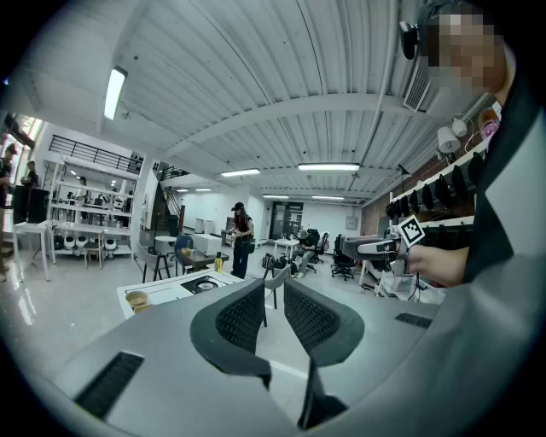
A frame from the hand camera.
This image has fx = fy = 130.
<question>Figure out whether the spot at x=229, y=99 or the spot at x=189, y=208 is nearer the camera.</question>
<answer>The spot at x=229, y=99.</answer>
<question>How far from the camera would you say the spot at x=343, y=160 is?</question>
<answer>Approximately 2.90m.</answer>
<question>Which one's nearer, the spot at x=313, y=235 or the spot at x=209, y=198?</question>
<answer>The spot at x=313, y=235.</answer>
<question>What's the distance between the spot at x=310, y=236 and the spot at x=209, y=198?</question>
<answer>Approximately 4.97m.</answer>
